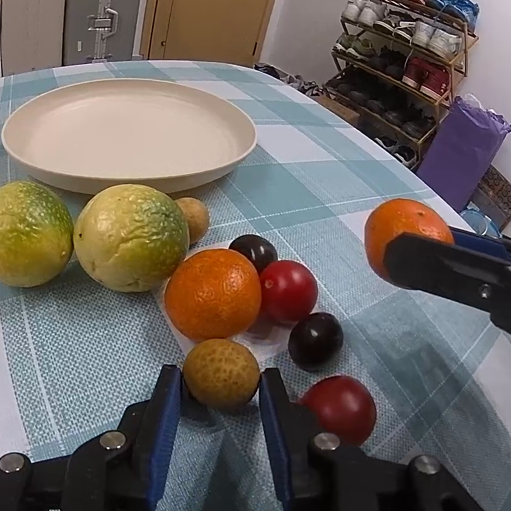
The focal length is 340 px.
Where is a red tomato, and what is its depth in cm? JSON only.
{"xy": [288, 285], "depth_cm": 16.9}
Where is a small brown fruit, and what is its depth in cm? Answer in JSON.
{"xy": [222, 375], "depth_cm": 12.2}
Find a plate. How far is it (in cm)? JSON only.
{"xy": [87, 136], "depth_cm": 27.9}
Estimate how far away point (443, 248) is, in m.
0.096
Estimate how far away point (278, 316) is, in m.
0.173
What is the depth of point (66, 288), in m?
0.176
